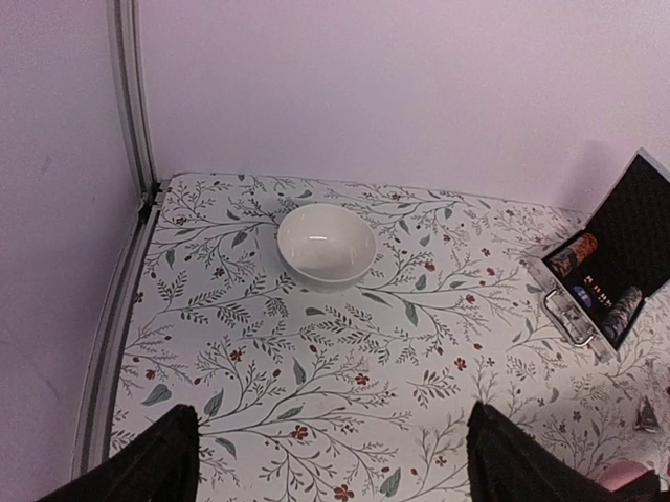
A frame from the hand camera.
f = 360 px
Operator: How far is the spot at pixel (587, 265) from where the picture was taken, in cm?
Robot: 53.8 centimetres
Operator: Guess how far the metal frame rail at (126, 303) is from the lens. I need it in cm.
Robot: 38.3 centimetres
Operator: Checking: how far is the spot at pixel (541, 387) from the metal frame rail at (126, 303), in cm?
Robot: 54.2 centimetres
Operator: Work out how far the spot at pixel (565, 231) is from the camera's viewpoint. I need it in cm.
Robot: 62.7 centimetres
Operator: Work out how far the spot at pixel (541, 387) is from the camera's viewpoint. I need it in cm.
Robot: 39.1 centimetres
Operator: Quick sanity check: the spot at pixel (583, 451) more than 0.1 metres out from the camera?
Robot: Yes
